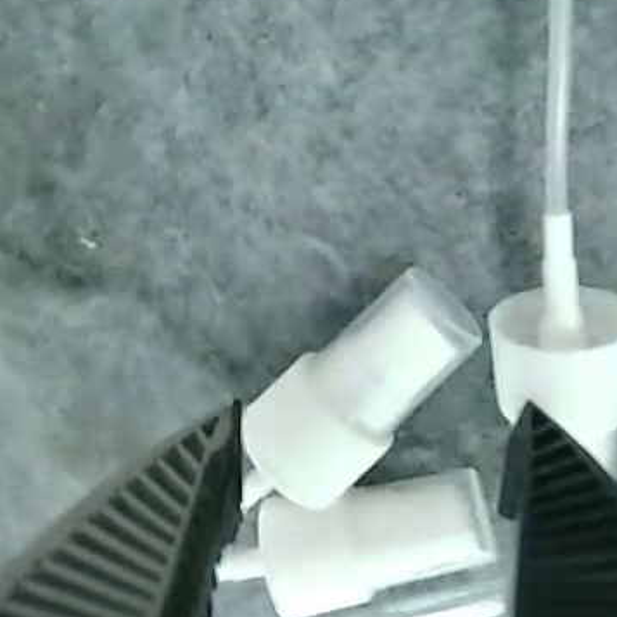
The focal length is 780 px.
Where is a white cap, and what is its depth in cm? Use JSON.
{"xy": [324, 422], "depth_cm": 12.9}
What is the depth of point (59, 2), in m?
0.130
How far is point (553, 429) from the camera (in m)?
0.115
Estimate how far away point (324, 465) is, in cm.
13.1
